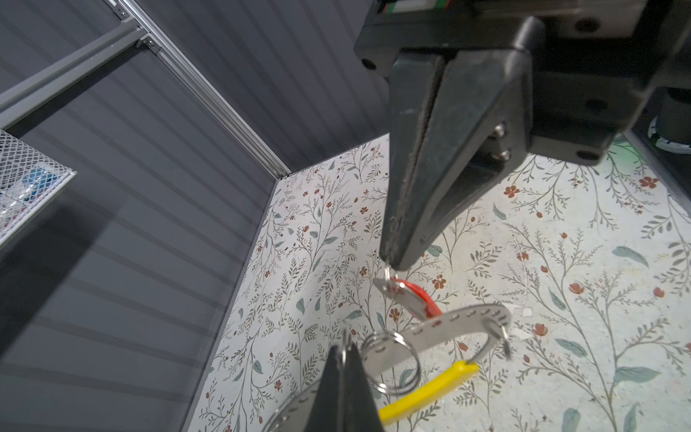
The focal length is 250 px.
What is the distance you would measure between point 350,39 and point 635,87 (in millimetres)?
560

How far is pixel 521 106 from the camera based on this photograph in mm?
89

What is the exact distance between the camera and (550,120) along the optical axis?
10.5 centimetres

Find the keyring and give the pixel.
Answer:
(418,365)

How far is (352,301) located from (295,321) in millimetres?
117

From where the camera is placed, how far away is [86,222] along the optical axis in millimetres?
423

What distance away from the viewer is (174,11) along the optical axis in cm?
53.9

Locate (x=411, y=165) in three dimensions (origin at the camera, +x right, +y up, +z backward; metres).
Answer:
(0.025, 0.018, -0.099)

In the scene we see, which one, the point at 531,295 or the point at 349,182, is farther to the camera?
the point at 349,182

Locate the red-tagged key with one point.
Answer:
(419, 298)

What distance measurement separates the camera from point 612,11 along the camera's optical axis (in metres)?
0.067

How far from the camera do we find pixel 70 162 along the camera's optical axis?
420mm

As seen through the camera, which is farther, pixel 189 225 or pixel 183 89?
pixel 183 89

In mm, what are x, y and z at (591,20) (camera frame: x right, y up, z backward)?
(70, 53, -73)

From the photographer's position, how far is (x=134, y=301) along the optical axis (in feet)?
1.498

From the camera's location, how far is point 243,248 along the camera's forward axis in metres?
0.682

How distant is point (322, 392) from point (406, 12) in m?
0.128

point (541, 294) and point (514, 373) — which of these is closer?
point (514, 373)

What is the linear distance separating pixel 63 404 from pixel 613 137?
64.3cm
